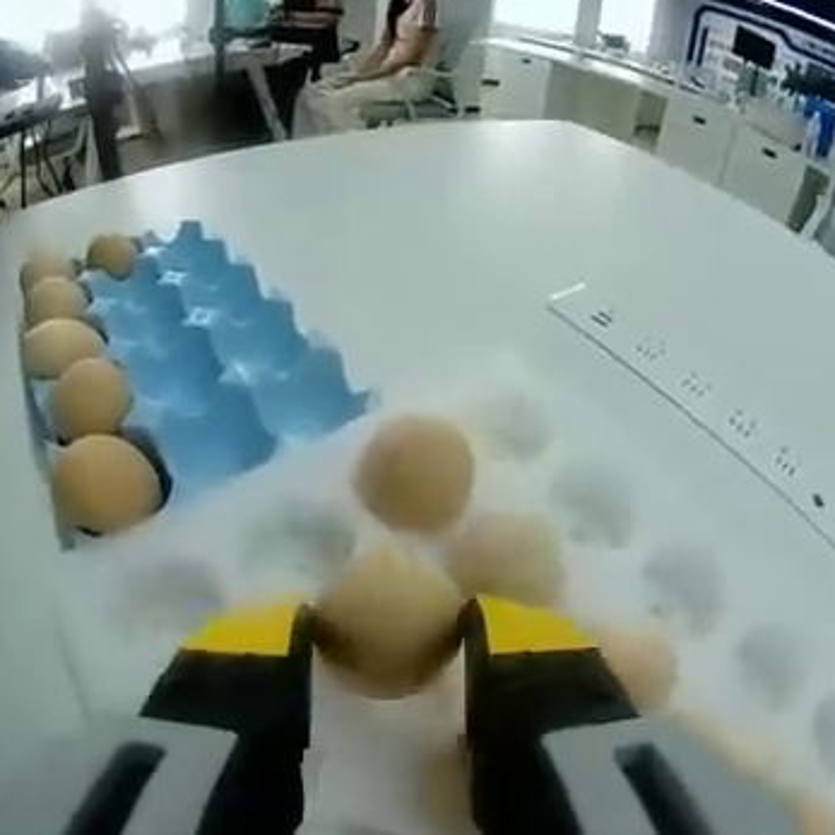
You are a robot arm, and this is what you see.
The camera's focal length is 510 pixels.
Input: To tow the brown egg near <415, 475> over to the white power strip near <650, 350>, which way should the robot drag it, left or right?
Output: right
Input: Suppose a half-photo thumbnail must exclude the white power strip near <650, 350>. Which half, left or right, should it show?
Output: left
